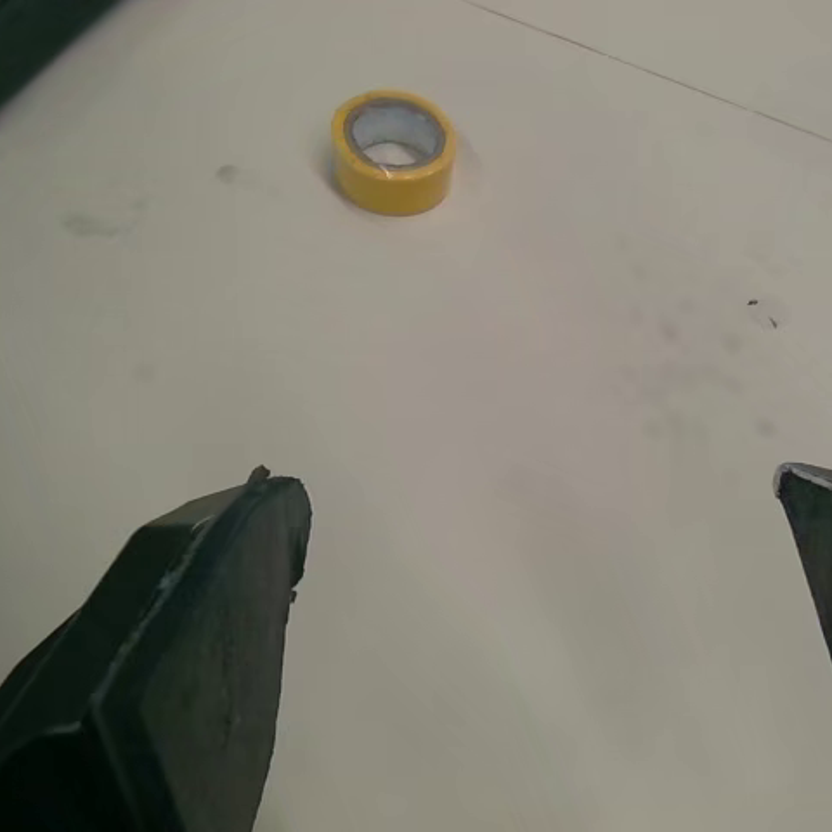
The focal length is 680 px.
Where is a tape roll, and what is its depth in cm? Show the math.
Position in the image: (390, 137)
Edge pixels: (335, 152), (455, 152)
Span in the image = 455 - 335 = 120 px
Physical span ≈ 4.3 cm
Depth = focal length * physical span / span in the image = 680 * 4.3 / 120 = 24.4 cm
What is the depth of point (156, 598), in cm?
6.1
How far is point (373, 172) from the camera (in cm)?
24.2
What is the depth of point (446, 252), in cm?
24.8
